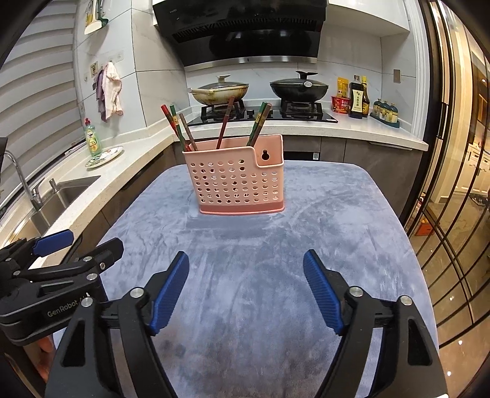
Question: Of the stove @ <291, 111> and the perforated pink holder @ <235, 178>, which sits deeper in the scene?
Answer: The stove

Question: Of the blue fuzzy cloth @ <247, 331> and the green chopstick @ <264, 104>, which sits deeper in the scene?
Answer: The green chopstick

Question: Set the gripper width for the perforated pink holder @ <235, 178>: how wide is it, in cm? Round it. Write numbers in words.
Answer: Eighteen centimetres

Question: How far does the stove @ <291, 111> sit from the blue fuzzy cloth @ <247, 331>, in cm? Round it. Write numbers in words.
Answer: One hundred centimetres

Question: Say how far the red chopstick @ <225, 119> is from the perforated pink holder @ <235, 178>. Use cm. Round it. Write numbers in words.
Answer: Eleven centimetres

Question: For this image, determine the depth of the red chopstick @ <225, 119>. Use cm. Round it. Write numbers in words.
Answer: Thirty-two centimetres

